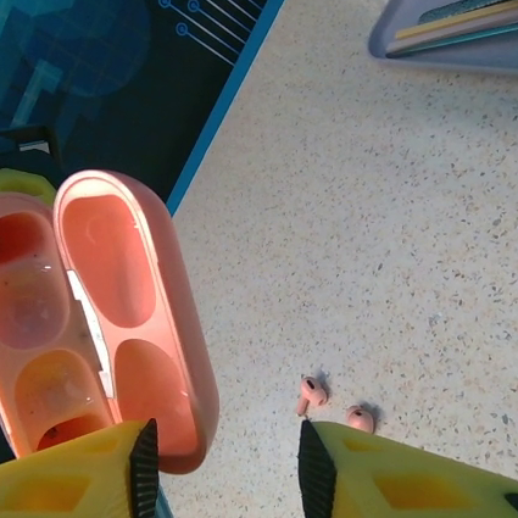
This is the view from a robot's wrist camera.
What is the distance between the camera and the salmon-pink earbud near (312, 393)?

Approximately 352mm.

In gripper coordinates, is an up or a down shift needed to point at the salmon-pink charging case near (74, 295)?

You'd move up.

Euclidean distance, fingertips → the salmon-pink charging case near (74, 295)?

About 43mm.

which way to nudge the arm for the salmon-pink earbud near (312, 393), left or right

Pretty sure it's right.

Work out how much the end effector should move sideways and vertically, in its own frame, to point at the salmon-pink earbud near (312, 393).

Move the gripper 65mm to the right and 167mm down.

